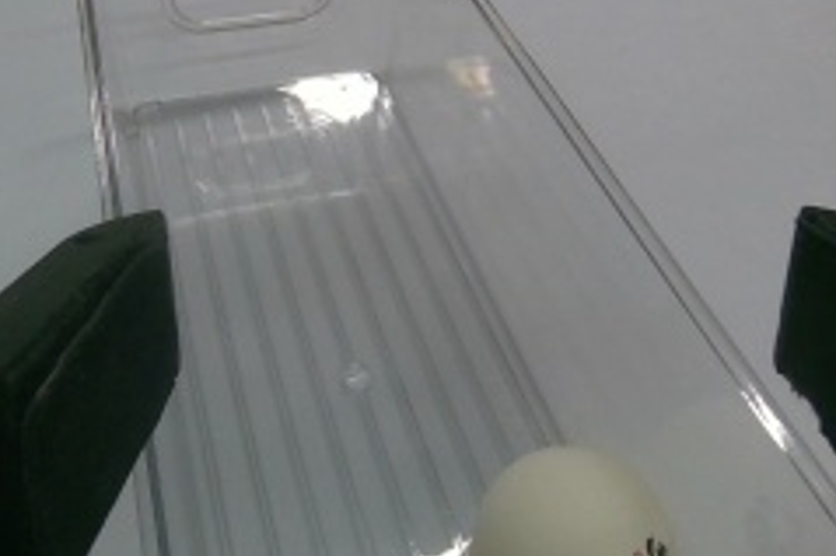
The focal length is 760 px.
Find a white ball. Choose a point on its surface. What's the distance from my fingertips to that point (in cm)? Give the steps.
Where the fingertips would meet: pixel (467, 253), depth ≈ 11.4 cm
White ball: pixel (568, 547), depth ≈ 14.3 cm
Forward = object depth - fingertip depth = 14.3 - 11.4 = 2.9 cm
Right of the fingertips ≈ 2.2 cm
Down from the fingertips ≈ 5.7 cm
Straight-line distance = sqrt(forward^2 + right^2 + down^2) = sqrt(2.9^2 + 2.2^2 + 5.7^2) = 6.8 cm
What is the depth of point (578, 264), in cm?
17.7
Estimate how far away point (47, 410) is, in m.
0.066
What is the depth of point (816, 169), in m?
0.276
